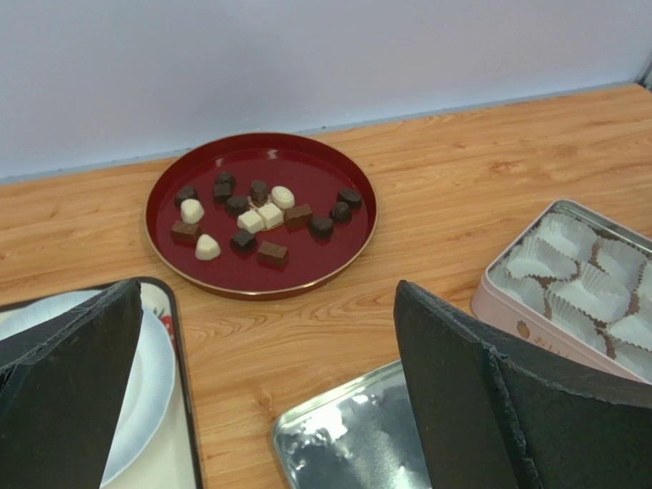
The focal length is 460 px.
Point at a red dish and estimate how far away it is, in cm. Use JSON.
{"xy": [283, 159], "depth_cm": 69.9}
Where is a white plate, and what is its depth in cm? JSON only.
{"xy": [150, 382], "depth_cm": 42.2}
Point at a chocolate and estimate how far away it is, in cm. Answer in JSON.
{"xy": [299, 215], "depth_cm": 59.7}
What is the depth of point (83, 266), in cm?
57.2
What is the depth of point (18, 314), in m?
0.47
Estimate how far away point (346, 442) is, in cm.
41.8
